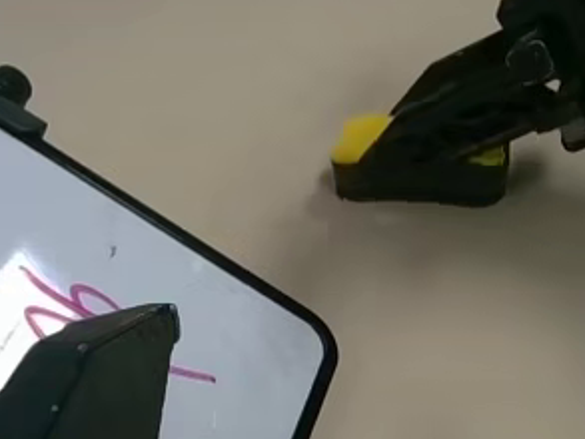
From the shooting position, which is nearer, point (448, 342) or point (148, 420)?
point (148, 420)

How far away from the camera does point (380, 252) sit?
11.19 inches

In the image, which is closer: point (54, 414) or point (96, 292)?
point (54, 414)

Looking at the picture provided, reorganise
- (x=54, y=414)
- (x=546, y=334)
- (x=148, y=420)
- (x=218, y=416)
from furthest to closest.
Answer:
(x=546, y=334) > (x=218, y=416) > (x=148, y=420) > (x=54, y=414)

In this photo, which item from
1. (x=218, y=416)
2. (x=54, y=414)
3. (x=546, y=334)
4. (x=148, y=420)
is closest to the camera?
(x=54, y=414)

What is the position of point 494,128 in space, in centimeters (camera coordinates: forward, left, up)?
(27.5, -7.1, 3.2)

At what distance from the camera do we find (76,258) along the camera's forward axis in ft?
0.688

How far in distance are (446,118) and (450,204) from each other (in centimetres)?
3.8

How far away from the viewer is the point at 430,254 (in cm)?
28.0

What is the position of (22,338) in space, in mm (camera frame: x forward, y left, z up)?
(189, 63, -28)

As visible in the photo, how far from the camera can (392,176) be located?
304mm

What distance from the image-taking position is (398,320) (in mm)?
255

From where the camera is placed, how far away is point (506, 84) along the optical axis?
26.0cm

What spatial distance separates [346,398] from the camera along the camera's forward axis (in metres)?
0.230

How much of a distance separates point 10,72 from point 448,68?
0.147m

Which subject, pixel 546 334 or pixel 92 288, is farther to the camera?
pixel 546 334

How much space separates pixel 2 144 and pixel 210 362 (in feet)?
0.270

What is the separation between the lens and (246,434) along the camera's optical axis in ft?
0.654

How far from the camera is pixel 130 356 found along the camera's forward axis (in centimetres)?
8.7

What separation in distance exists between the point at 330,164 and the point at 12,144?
0.473ft

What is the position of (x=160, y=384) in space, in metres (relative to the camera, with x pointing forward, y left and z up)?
(0.099, 0.016, -0.021)

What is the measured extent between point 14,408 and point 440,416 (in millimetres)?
170

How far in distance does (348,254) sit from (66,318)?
0.116 metres
